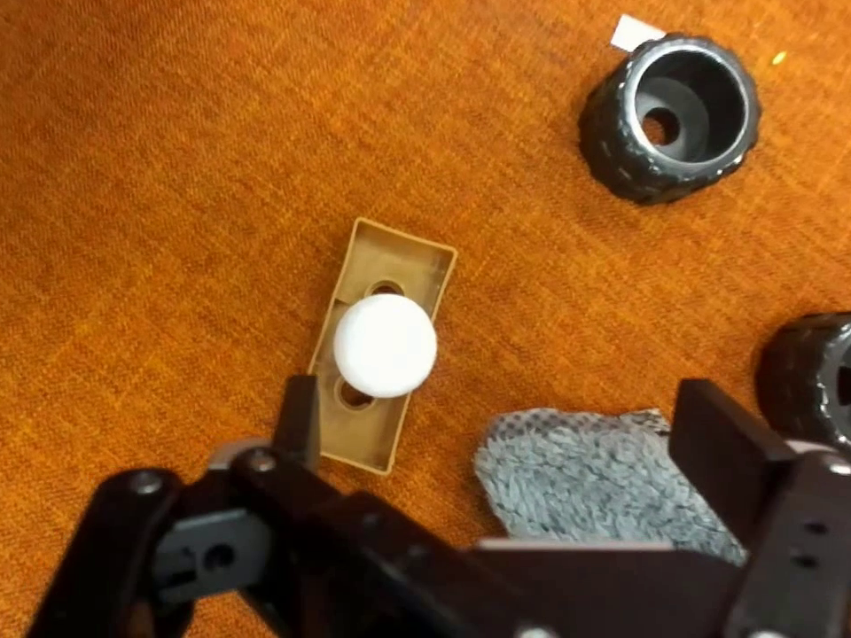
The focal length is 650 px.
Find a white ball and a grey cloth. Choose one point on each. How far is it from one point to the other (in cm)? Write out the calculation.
White ball: at (384, 333), depth: about 21.8 cm
Grey cloth: at (585, 484), depth: about 22.5 cm
Gap across the image: about 8.7 cm
Depth gap = 22.5 - 21.8 = 0.7 cm
Total distance = sqrt(gap across the image^2 + depth gap^2) = sqrt(8.7^2 + 0.7^2) = 8.7 cm
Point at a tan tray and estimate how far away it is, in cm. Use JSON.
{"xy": [396, 262], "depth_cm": 25.8}
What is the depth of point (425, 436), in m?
0.256
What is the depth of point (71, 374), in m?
0.246
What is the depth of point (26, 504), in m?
0.240
